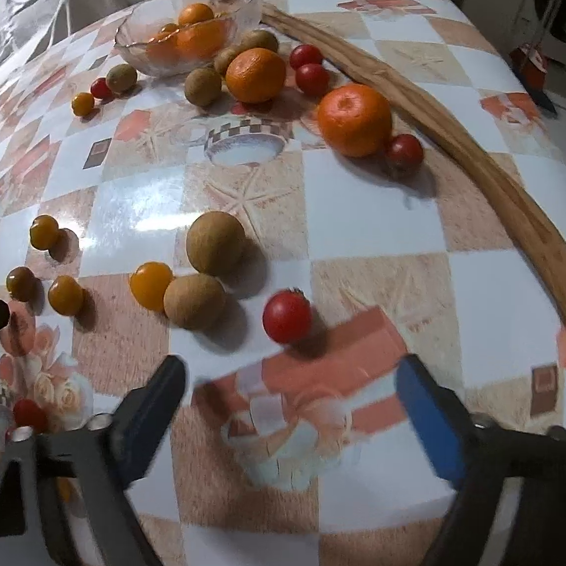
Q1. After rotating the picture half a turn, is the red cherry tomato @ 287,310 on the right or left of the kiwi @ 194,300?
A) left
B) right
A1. A

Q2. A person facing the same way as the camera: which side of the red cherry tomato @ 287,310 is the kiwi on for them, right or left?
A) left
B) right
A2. A

